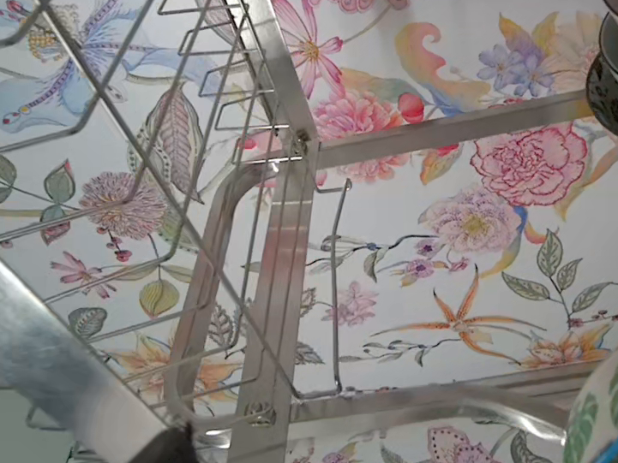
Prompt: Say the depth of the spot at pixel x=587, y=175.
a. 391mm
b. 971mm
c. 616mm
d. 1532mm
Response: c

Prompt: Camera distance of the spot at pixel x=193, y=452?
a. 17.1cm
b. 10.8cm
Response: b

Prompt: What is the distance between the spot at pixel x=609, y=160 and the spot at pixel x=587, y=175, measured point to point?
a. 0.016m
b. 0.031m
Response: b

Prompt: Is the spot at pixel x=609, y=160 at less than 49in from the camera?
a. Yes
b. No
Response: a

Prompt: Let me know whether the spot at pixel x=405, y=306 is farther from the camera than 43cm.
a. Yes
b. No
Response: a

